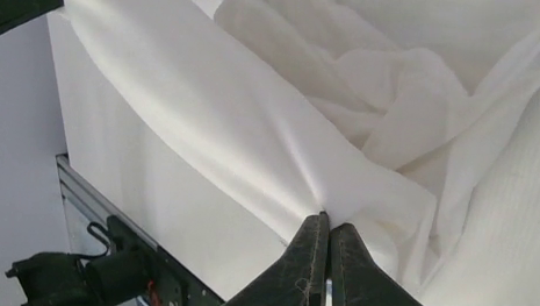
For the spot at (86,159) versus the spot at (157,78), closer to the camera is the spot at (157,78).
The estimated depth of the spot at (62,171) from the camera is 0.87 m.
Checking the spot at (520,102) against the spot at (289,37), the farther from the camera turns out to be the spot at (289,37).
The spot at (503,59) has a depth from the camera of 0.22 m.
The camera is separated from the spot at (86,235) by 0.85 m.
The direct distance between the spot at (289,37) and the spot at (86,159) works out to 0.53 m.
The real-world distance between the spot at (157,78) and the spot at (503,59) is approximately 0.15 m.
